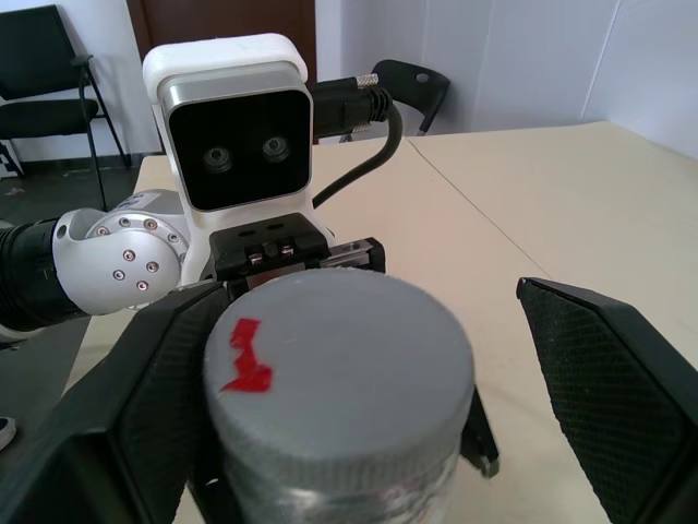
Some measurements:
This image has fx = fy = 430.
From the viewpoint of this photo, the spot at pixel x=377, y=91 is 14.5 cm away.
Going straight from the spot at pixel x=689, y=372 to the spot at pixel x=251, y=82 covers 11.3 cm.
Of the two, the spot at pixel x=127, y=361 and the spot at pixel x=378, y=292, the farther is the spot at pixel x=378, y=292.
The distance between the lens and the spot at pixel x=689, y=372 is 6.1 cm.
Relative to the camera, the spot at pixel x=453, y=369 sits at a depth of 7.0 cm.
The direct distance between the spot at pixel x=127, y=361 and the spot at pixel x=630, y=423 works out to 7.5 cm.
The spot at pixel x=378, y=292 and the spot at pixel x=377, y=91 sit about 8.8 cm from each other.
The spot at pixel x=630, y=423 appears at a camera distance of 6.4 cm.
